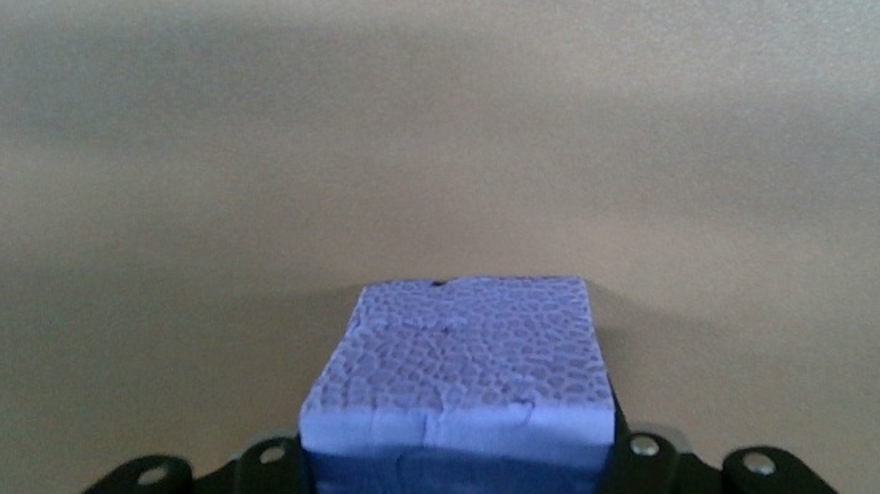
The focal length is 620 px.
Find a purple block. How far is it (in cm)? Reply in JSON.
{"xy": [456, 421], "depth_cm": 10.5}
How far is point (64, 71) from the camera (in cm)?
15.2
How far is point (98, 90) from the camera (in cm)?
15.3
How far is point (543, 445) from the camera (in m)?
0.11
